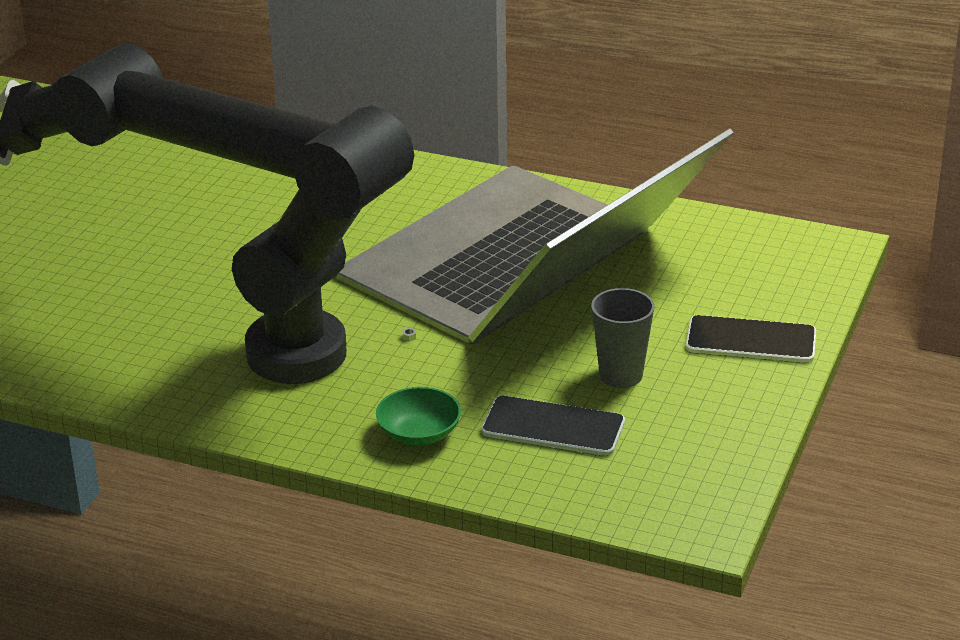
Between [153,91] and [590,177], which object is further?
[590,177]

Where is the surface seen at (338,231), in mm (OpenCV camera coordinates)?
(-157, -98, 2267)

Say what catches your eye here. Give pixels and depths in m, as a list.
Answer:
- laptop [500, 240]: 2.620 m

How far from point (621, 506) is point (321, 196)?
464 millimetres

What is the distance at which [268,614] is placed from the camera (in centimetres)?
317.8

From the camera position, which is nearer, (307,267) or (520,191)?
(307,267)

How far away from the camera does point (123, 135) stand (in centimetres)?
289.7

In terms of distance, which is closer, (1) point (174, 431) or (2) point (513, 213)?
(1) point (174, 431)

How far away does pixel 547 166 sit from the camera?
4.329 m

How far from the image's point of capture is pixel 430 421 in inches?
91.16

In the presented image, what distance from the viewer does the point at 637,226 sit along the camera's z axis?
8.462 feet

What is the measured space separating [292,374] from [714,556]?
1.831 ft

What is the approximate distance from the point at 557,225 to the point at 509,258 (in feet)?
0.331

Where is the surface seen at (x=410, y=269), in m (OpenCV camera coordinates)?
(-0.087, -0.064, 2.568)

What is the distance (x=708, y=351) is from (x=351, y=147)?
20.77 inches

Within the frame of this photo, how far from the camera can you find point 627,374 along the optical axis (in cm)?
235.7

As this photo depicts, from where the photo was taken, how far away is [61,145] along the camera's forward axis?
113.20 inches

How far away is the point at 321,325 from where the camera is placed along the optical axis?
2.397 metres
